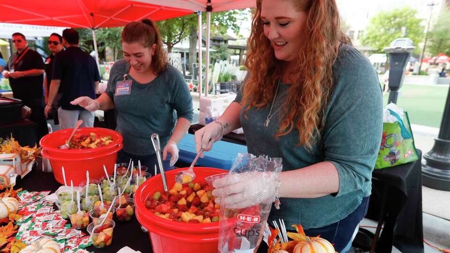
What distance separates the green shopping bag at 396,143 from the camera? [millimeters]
2154 mm
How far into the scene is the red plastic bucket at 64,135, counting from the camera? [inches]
71.5 in
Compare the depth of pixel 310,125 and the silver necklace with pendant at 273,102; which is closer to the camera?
Pixel 310,125
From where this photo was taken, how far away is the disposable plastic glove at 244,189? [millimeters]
895 mm
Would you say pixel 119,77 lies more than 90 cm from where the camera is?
Yep
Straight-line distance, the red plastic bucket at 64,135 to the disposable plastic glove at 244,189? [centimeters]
132.8 cm
